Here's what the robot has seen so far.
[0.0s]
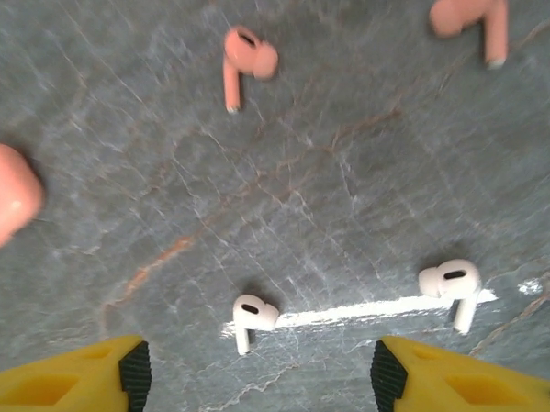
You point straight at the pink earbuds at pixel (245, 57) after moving 6 mm left and 67 mm up.
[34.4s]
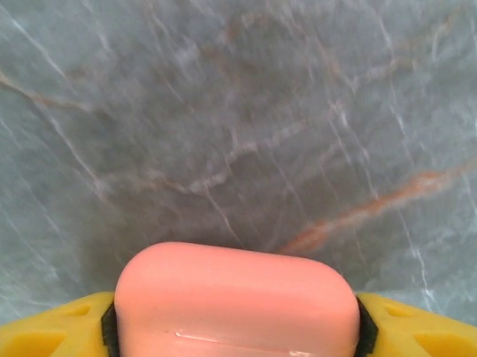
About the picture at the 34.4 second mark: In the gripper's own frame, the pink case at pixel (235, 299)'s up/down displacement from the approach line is 15 mm up.
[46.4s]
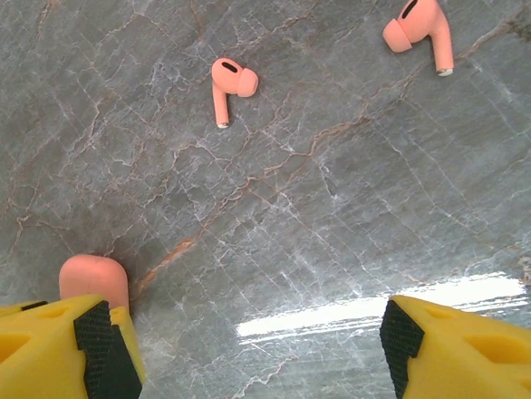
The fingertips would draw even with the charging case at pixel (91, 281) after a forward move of 90 mm.
